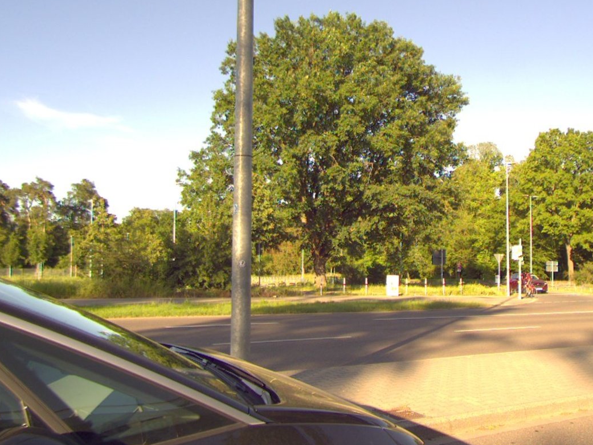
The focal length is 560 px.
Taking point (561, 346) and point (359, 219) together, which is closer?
point (561, 346)

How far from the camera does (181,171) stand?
4459 cm

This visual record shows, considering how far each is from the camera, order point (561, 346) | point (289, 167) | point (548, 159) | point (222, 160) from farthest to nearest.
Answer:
point (548, 159), point (222, 160), point (289, 167), point (561, 346)

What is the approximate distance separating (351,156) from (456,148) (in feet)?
26.2

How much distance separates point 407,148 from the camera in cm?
3790

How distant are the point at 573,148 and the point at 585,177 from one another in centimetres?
531

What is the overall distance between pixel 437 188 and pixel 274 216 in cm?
1168

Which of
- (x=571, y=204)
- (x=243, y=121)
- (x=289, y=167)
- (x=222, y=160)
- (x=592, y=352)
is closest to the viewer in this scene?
(x=243, y=121)

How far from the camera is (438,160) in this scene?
39.6 m

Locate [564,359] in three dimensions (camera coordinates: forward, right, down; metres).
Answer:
(7.70, 3.80, 1.86)

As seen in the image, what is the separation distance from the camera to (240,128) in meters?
5.46

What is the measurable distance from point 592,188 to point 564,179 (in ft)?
12.1

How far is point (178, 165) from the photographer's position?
4471 cm

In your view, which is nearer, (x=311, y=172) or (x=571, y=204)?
(x=311, y=172)

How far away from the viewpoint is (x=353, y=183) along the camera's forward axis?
40.8m

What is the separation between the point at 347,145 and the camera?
38.9 meters

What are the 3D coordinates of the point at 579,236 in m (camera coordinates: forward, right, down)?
(72.62, 37.28, 1.72)

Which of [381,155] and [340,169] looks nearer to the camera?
[340,169]

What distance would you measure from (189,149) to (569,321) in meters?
36.2

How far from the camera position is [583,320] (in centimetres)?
1485

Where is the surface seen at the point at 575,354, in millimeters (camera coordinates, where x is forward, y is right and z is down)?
(8179, 4204, 1901)

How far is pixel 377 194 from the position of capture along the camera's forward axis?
38666mm

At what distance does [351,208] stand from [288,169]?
614 inches
